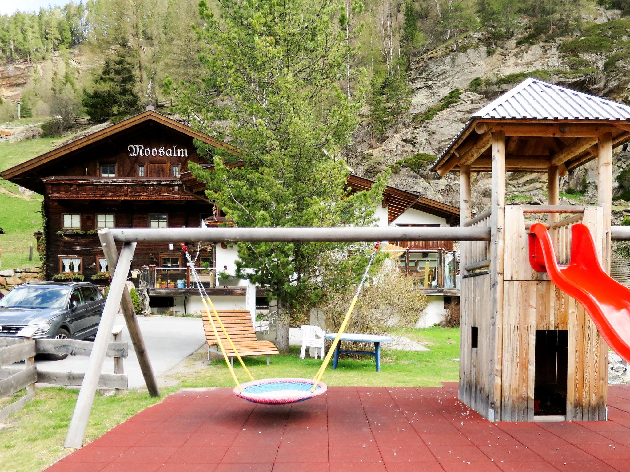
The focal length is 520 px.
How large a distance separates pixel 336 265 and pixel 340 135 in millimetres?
3407

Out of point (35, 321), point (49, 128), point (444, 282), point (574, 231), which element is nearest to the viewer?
point (574, 231)

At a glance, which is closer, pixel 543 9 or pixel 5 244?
pixel 5 244

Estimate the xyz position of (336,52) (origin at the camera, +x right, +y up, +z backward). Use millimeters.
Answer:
(573, 4779, -13438)

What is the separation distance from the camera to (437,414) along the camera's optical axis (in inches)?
270

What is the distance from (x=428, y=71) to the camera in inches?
2076

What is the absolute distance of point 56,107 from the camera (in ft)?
217

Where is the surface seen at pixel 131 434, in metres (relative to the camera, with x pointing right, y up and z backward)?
(-2.11, -2.28, -5.93)

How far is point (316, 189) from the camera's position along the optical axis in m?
13.2

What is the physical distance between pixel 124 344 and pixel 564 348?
6.96 m

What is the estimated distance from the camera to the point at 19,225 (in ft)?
150

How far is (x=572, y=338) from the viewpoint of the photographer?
6.36 m

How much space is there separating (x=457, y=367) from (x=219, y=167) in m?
7.28

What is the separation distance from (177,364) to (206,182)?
4.58 m

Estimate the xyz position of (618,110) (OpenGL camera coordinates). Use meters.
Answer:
(3.84, 1.60, -6.54)

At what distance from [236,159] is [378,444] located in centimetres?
983

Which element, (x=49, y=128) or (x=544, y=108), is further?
(x=49, y=128)

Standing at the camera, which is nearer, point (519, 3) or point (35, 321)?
point (35, 321)

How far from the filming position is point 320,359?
12.9 m

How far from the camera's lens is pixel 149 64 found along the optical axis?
176 ft

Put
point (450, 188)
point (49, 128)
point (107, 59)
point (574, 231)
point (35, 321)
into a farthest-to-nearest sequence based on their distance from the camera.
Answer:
point (49, 128)
point (107, 59)
point (450, 188)
point (35, 321)
point (574, 231)

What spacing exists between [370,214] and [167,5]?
196ft

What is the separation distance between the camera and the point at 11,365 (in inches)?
345
